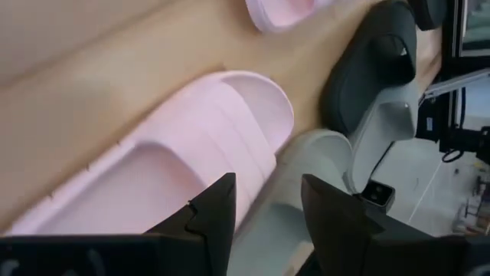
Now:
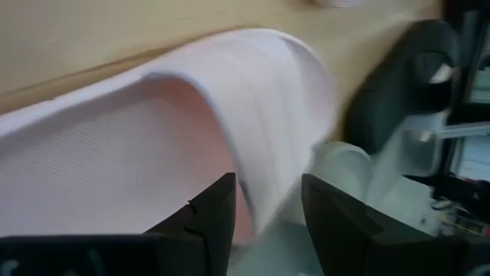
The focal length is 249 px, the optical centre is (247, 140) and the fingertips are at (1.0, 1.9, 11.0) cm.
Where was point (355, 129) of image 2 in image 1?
[328, 116]
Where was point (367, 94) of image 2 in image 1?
[333, 86]
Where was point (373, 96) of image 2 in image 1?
[338, 87]
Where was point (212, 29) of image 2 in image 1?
[187, 77]
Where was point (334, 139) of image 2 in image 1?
[310, 128]
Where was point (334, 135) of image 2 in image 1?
[309, 125]
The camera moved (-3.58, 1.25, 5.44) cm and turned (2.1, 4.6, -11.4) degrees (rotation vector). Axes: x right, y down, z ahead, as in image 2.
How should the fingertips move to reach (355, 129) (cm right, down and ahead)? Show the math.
Same point in image 1: (328, 116)
Lens distortion: small
Corrected for the turn = (328, 116) rotated by (-2.1, -4.6, 11.4) degrees = (309, 140)
Shift in x = 309 - 355 = -46 px
Pixels from centre = 309 - 247 = 62 px
Depth = (focal length * move right - pixels from centre * move ahead) / shift = (249 * (-3.58) - 62 * 5.44) / (-46) = (-891.42 - 337.28) / (-46) = -1228.7 / (-46) = 26.7 cm
Right of the camera = (x - centre x) * depth / focal length = (355 - 247) * 26.7 / 249 = 11.6 cm
Down from the camera = (y - centre y) * depth / focal length = (129 - 140) * 26.7 / 249 = -1.2 cm
Offset = (right, down, depth) - fingertips = (11.6, -1.2, 26.7) - (1.0, 1.9, 11.0) = (10.6, -3.1, 15.7) cm
If I closed now, would that point be between the fingertips? no
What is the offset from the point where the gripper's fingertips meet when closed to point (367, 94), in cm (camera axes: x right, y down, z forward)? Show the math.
Same point in image 1: (333, 86)
Lens distortion: small
Corrected for the turn = (333, 86) rotated by (-2.1, -4.6, 11.4) degrees = (319, 112)
Shift in x = 319 - 367 = -48 px
Pixels from centre = 319 - 247 = 72 px
Depth = (focal length * move right - pixels from centre * move ahead) / shift = (249 * (-3.58) - 72 * 5.44) / (-48) = (-891.42 - 391.68) / (-48) = -1283.1 / (-48) = 26.7 cm
Right of the camera = (x - centre x) * depth / focal length = (367 - 247) * 26.7 / 249 = 12.9 cm
Down from the camera = (y - centre y) * depth / focal length = (94 - 140) * 26.7 / 249 = -4.9 cm
Offset = (right, down, depth) - fingertips = (12.9, -4.9, 26.7) - (1.0, 1.9, 11.0) = (11.9, -6.8, 15.7) cm
If I closed now, would that point be between the fingertips? no
